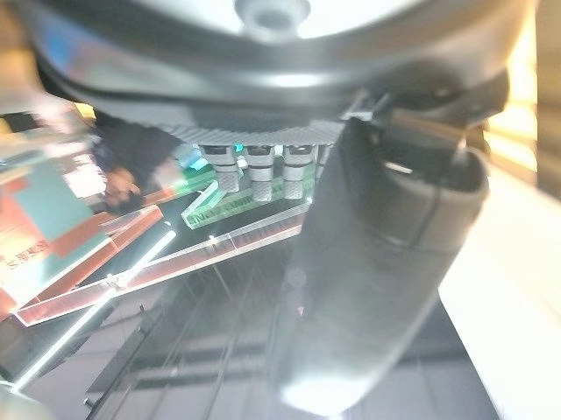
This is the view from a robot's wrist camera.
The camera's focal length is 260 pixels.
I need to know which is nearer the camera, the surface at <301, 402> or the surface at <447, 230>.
The surface at <447, 230> is closest.
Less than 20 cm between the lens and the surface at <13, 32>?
Yes
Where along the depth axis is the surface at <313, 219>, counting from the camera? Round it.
The depth is 6 cm.
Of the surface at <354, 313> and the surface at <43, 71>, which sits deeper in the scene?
It's the surface at <43, 71>.
